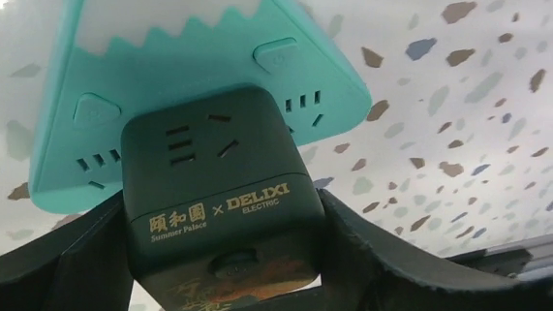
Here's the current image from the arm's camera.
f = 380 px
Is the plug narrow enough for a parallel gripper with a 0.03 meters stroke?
no
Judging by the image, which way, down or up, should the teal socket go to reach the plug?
down
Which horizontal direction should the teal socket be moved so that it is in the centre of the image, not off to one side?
right
